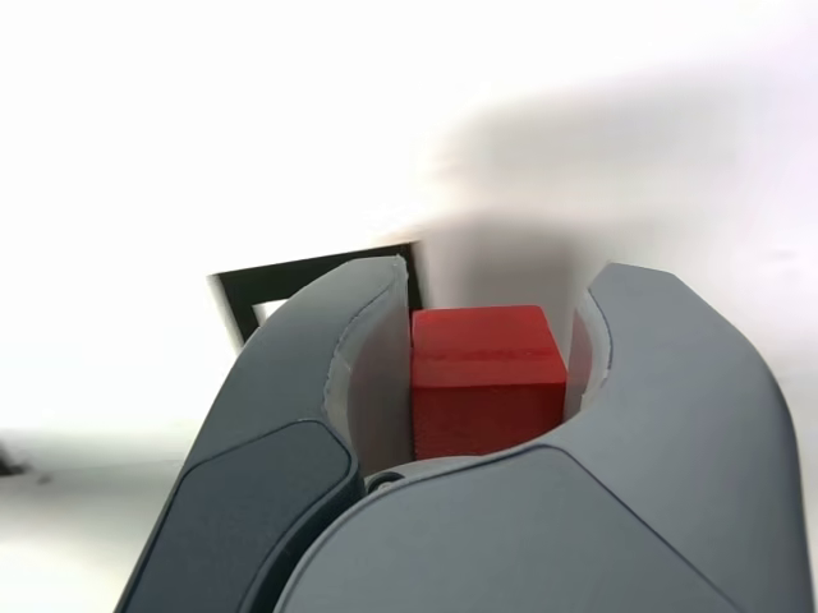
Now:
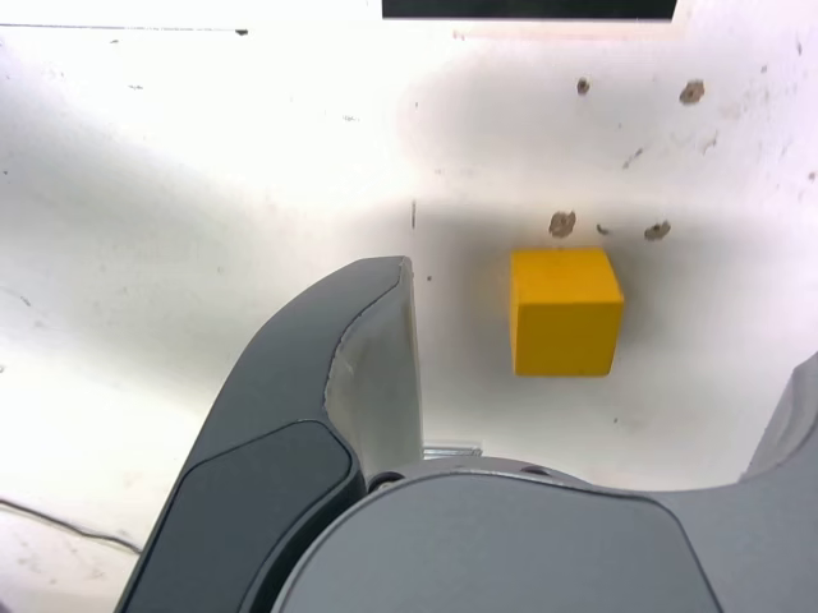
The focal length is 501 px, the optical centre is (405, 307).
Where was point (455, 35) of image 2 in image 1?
hidden
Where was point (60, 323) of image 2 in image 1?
out of view
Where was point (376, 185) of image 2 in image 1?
hidden
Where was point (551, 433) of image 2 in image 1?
out of view
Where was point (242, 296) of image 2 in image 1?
hidden
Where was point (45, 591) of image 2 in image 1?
out of view
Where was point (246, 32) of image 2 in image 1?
hidden
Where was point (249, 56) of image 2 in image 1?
hidden
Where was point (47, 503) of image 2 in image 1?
out of view
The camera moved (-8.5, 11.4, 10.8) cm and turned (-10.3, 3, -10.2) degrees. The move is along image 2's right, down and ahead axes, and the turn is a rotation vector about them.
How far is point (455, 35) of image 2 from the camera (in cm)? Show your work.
Same point in image 1: hidden, so can't triangulate
Depth by eye: about 17.4 cm
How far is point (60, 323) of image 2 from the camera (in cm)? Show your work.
Same point in image 1: out of view, so can't triangulate
Depth by eye: about 28.6 cm
